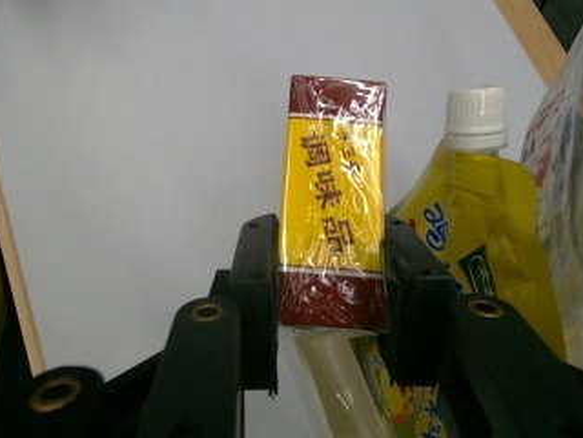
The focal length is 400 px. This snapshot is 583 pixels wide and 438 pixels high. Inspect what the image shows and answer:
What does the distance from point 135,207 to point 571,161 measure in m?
0.277

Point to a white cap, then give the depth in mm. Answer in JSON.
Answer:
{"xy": [476, 117], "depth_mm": 135}

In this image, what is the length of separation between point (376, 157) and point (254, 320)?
55mm

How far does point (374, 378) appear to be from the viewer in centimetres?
23.4

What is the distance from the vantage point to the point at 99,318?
28.0 cm

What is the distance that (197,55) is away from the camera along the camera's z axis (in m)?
0.354

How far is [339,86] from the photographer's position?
0.114 metres

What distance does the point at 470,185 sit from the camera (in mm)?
143

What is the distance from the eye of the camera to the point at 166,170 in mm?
319

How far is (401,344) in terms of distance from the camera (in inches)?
3.09

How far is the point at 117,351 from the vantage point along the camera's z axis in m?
0.276

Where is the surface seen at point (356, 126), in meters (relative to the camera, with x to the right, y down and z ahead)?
(0.018, -0.025, 0.109)

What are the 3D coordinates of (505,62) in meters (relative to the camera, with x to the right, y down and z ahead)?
(0.224, -0.163, 0.414)

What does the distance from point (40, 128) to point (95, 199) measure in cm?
7.6

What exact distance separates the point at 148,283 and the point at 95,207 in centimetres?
7.3

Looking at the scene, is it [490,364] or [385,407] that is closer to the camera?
[490,364]

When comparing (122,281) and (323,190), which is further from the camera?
(122,281)

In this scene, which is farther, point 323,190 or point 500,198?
point 500,198
